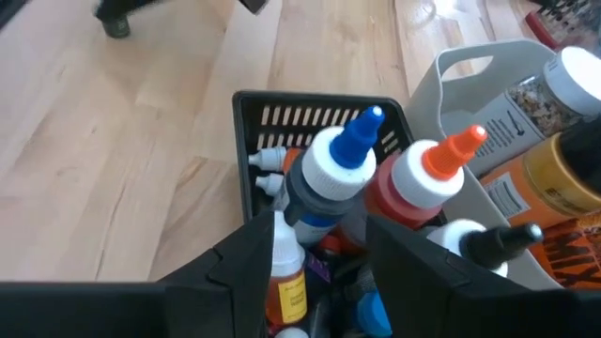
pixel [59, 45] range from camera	226 mm.
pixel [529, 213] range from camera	182 mm.
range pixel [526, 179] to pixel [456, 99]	121 mm.
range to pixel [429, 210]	134 mm.
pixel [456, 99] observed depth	277 mm.
